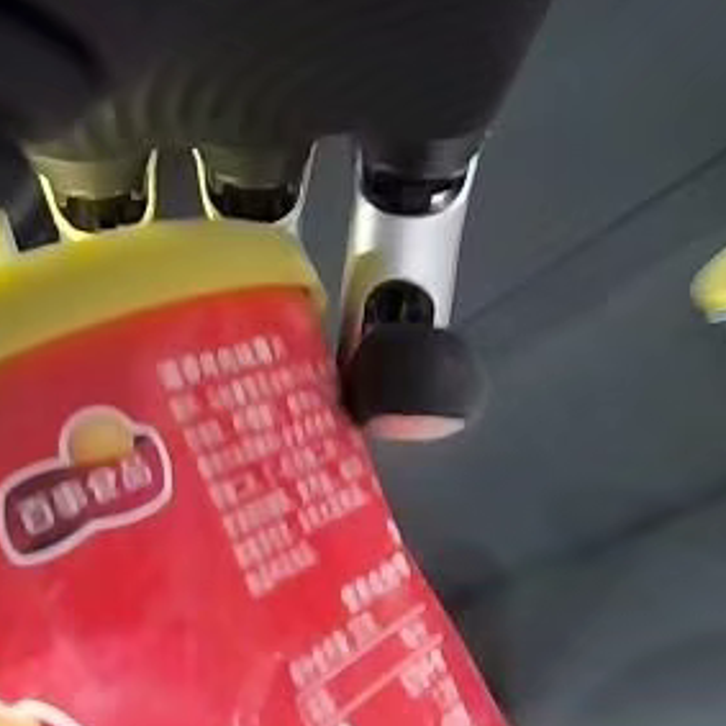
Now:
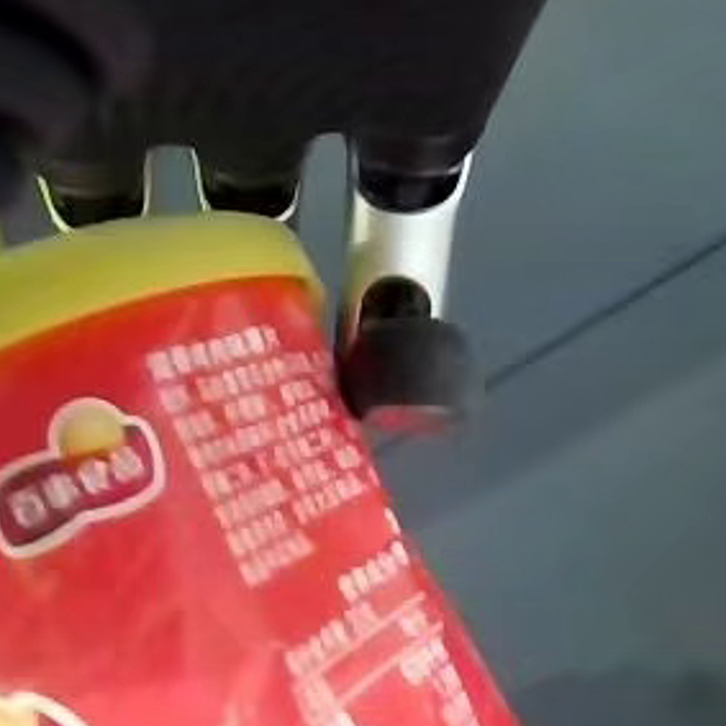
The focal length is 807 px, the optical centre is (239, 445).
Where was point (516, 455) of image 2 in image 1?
[615, 315]
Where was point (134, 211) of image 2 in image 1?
on the gripper
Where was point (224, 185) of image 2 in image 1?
on the gripper
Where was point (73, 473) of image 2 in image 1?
moved
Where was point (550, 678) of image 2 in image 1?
[635, 448]
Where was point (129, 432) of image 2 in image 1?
moved
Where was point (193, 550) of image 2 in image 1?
moved
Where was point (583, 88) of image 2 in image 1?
[658, 91]
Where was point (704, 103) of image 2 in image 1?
out of view
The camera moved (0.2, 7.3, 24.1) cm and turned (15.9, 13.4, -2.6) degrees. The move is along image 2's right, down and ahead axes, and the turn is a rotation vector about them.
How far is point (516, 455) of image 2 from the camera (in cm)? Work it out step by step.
In image 1: (615, 315)
Lens distortion: small
With the camera's turn undone = (615, 315) rotated by (-15.9, -13.4, 2.6) degrees = (403, 554)
Disparity in x = 403 - 516 = -113 px
Pixels from centre = 403 - 239 = 164 px
Depth = (focal length * move right - pixels from centre * move ahead) / disparity = (807 * 0.2 - 164 * 24.1) / (-113) = (161.4 - 3952.4) / (-113) = -3791 / (-113) = 33.5 cm
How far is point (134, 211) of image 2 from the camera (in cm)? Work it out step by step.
In image 1: it moves with the camera, so can't triangulate
Estimated depth: about 12.6 cm
